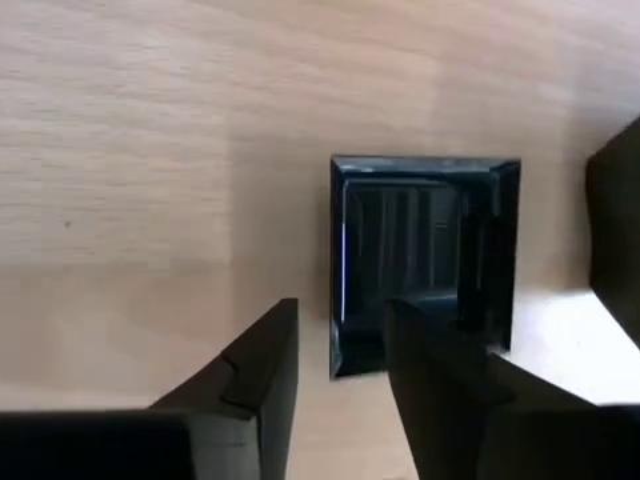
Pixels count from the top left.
depth difference (point (62, 386) farther than point (502, 450))	6.0 centimeters
point (0, 288) or point (496, 258) farther away	Point (496, 258)
Euclidean distance point (287, 400) to point (222, 211)	6.1 centimeters
straight-line distance point (264, 62) to point (0, 288)	9.3 centimeters
distance from camera to point (222, 211)	12.3 centimeters
camera-nearest of point (264, 62) and point (287, 400)	Point (287, 400)
